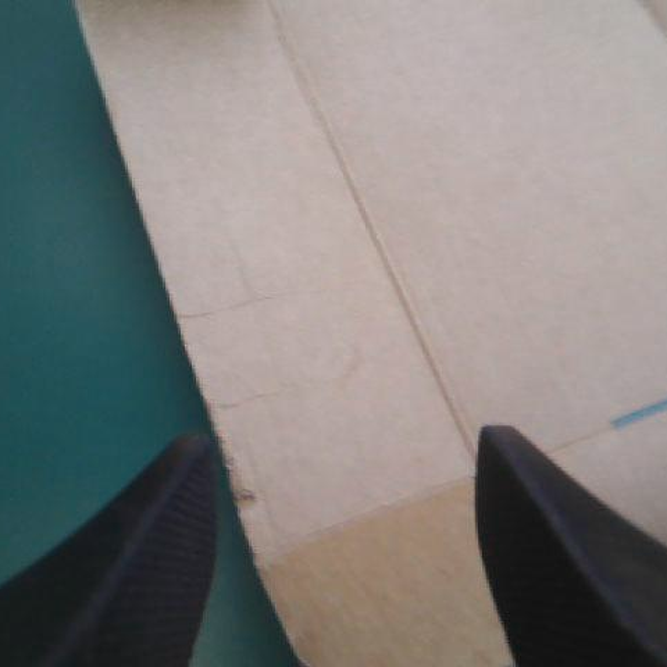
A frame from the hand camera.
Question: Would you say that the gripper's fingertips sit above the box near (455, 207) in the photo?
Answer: No.

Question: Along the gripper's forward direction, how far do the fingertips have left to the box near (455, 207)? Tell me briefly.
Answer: The approach depth from the fingertips to the box near (455, 207) is about 21.9 centimeters.

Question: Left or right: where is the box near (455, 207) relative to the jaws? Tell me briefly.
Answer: From the hand's current position, the box near (455, 207) is to the right.

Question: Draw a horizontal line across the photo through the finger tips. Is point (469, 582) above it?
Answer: No.

